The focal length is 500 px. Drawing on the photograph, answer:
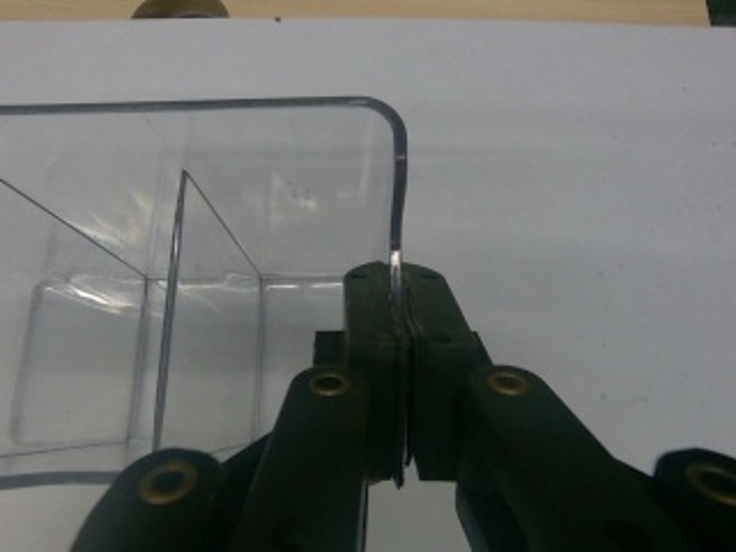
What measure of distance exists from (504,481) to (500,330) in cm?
11.7

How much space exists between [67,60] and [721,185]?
0.262 meters

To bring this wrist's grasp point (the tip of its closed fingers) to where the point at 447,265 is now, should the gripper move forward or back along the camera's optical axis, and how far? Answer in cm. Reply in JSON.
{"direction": "forward", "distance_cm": 6.8}

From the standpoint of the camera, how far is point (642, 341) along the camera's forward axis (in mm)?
175

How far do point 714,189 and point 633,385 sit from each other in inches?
3.15

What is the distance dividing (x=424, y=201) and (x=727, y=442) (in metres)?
0.128

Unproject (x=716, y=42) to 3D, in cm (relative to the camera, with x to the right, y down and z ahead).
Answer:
(13.8, -9.3, 20.3)

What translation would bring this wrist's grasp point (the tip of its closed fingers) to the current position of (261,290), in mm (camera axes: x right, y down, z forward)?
(-44, -1, 74)

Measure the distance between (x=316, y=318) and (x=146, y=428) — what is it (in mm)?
69

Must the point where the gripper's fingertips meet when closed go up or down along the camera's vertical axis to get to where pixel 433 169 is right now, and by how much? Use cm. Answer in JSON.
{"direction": "up", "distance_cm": 4.7}

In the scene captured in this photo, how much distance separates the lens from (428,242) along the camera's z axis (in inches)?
7.19

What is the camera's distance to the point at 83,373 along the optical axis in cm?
17.1

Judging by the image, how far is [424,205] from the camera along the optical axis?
0.186m

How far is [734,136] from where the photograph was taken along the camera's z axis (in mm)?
193

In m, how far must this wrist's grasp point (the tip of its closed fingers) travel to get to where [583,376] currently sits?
0.094

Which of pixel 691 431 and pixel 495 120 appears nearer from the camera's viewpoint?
pixel 691 431

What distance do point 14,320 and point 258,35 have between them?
0.477 feet

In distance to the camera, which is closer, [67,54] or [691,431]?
[691,431]

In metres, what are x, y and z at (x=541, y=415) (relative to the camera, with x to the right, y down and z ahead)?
(0.023, 0.019, 0.068)

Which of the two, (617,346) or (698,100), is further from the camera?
(698,100)

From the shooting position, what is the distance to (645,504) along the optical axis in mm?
54

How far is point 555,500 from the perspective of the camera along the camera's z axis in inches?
2.14

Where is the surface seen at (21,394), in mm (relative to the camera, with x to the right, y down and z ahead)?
(-121, 41, 168)

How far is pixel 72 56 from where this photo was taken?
202mm

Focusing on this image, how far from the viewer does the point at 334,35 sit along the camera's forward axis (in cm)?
20.4
